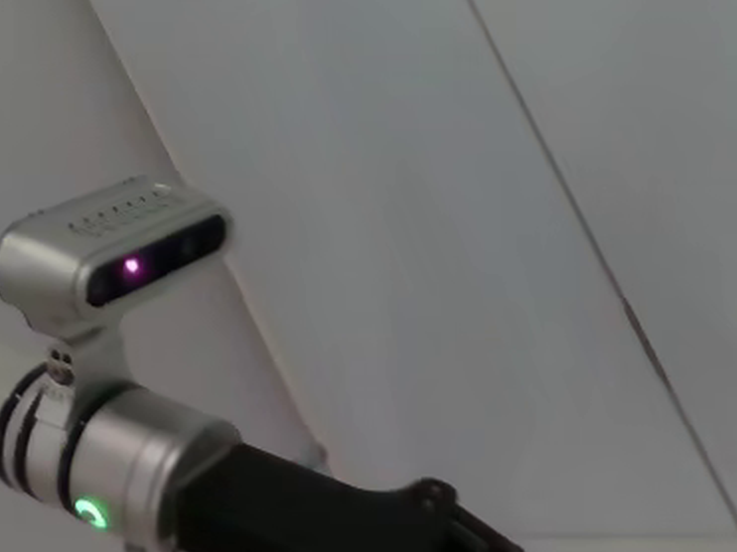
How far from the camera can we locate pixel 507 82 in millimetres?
742

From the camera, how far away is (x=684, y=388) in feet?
2.494

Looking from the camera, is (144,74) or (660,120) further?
(144,74)

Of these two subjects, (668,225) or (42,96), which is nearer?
(668,225)

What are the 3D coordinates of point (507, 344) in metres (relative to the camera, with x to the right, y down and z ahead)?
(0.098, 0.048, 0.848)

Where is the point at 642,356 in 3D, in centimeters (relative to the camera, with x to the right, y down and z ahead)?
(17.5, 5.2, 77.0)

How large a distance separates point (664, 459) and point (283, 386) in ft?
1.241

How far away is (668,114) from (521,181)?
0.395 ft

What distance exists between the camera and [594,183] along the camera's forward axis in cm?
73.3

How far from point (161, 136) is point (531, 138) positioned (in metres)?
0.380

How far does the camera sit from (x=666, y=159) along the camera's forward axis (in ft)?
2.271

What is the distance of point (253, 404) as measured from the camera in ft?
3.405

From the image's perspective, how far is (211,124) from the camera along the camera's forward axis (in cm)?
95.5

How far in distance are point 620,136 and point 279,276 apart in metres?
0.370

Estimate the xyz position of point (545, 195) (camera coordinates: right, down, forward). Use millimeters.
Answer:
(112, -51, 762)

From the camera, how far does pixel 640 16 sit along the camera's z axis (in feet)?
2.168

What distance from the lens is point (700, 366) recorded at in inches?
29.30

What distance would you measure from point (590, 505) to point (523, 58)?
0.335m

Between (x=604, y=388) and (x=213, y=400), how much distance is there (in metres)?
0.363

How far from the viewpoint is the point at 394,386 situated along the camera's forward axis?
37.48 inches
